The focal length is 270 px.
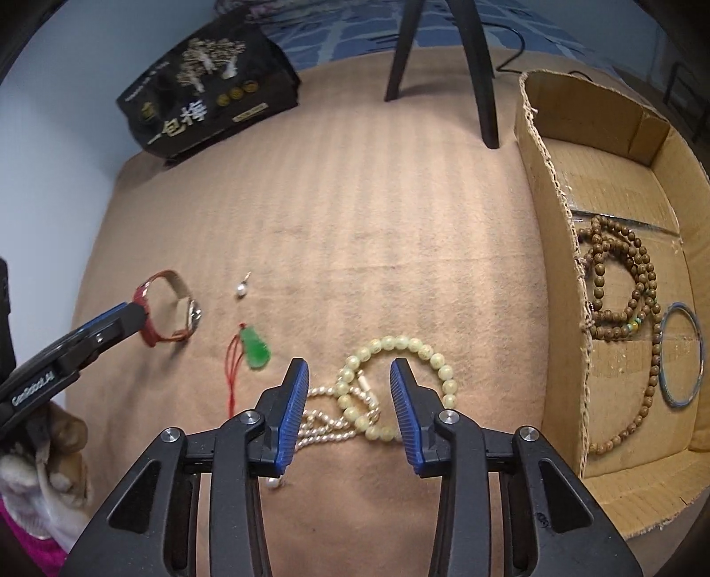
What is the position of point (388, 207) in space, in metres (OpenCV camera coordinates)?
(0.027, -0.059, 0.177)

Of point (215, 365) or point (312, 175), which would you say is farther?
point (312, 175)

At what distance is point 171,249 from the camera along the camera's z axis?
24.5 cm

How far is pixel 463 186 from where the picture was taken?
165 millimetres

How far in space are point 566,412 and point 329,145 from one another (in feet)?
0.823

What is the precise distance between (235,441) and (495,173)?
21.1 cm

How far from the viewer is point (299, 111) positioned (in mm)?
258

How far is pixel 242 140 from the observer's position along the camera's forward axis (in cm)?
27.2

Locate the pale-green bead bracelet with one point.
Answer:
(401, 342)

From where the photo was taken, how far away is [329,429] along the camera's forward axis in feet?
0.455

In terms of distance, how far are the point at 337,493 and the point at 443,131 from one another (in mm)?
270

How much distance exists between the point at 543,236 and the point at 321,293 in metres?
0.141

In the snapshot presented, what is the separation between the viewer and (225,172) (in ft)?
0.846

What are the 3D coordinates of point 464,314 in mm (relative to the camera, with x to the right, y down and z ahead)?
(63, 10, 139)

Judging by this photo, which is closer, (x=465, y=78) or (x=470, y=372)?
(x=470, y=372)

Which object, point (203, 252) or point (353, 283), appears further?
point (203, 252)

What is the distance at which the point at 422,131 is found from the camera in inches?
7.62

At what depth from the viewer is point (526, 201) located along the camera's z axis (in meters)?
0.147
